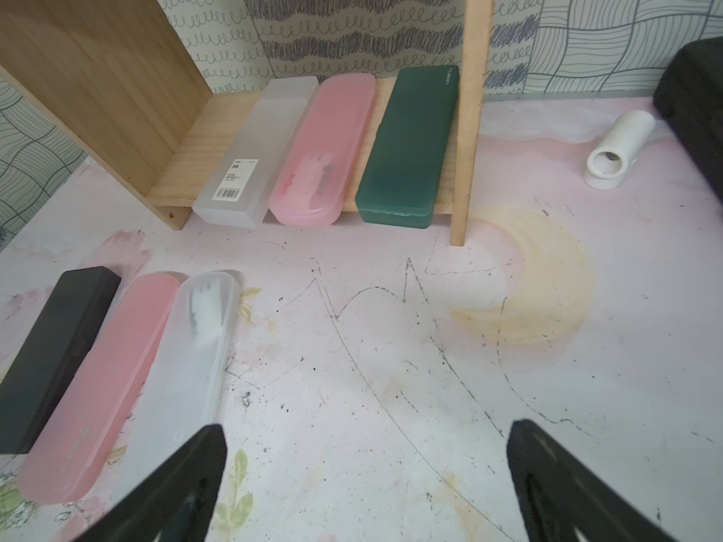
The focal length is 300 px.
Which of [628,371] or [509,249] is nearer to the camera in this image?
[628,371]

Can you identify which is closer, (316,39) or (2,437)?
(2,437)

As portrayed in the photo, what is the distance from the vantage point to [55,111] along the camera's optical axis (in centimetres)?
28.9

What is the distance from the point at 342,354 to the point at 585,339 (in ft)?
0.713

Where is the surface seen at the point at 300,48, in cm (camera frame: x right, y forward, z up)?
(-9.9, 48.9, 33.9)

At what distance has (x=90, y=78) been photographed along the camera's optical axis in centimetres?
31.4

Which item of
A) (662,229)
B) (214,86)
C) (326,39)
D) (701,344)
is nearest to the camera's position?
(701,344)

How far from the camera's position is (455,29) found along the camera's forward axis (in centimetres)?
41.0

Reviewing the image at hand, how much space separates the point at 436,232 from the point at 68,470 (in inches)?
16.36

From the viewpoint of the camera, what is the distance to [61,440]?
29.7cm

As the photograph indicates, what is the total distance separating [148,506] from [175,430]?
0.281 meters

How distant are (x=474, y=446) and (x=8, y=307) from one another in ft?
2.044

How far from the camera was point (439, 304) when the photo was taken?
12.01 inches

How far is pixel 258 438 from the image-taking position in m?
0.279

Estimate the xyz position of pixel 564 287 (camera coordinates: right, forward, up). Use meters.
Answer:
(0.193, 0.288, -0.014)

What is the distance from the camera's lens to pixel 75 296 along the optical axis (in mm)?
379

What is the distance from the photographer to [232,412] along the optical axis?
0.297m

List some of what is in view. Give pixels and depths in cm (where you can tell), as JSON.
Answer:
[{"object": "dark green case", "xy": [410, 145], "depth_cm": 29.1}, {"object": "pink case", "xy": [323, 151], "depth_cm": 32.2}, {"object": "black case", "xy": [44, 357], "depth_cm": 34.3}, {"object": "worktop", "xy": [449, 374], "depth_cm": 27.2}, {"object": "labelled clear case", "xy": [257, 155]}]
